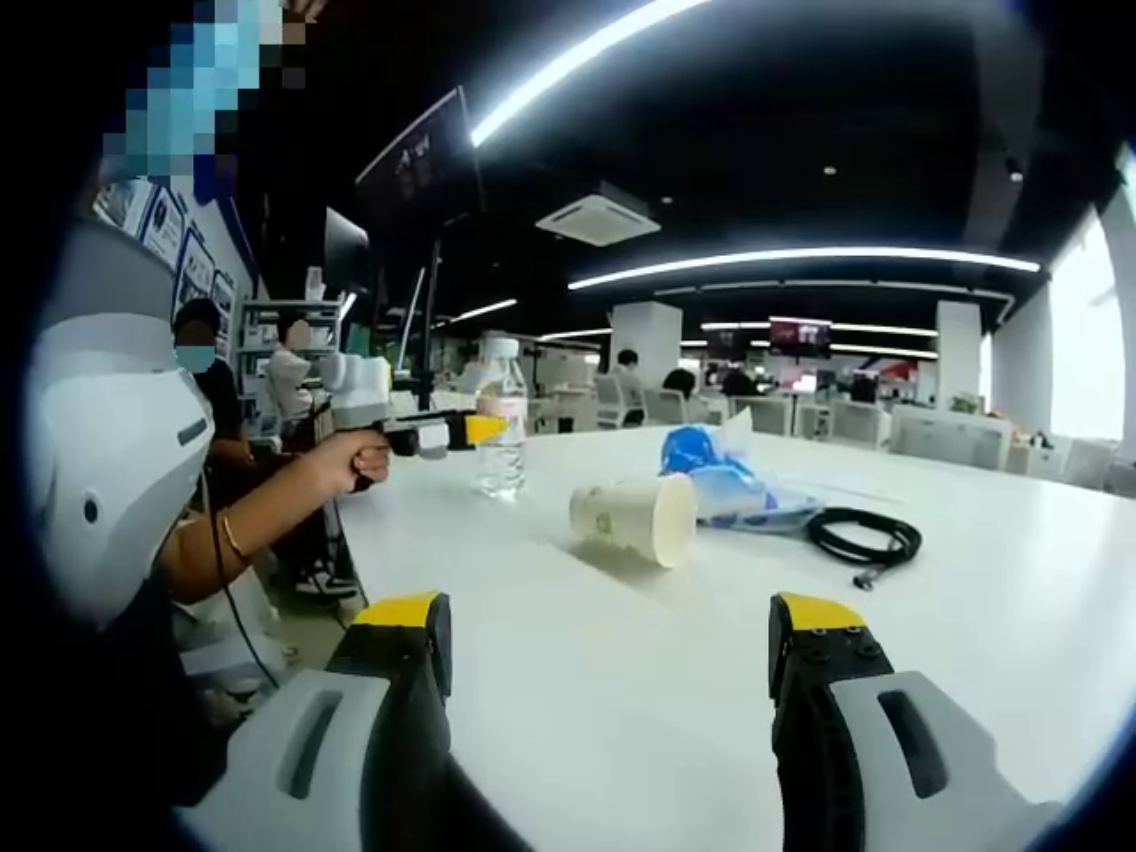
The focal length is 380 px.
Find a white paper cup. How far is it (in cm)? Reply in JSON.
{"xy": [645, 515], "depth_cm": 27.0}
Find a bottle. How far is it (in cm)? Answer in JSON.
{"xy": [503, 394], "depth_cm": 40.5}
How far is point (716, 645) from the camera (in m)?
0.183
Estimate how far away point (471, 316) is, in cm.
520.7
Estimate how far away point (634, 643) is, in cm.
18.7
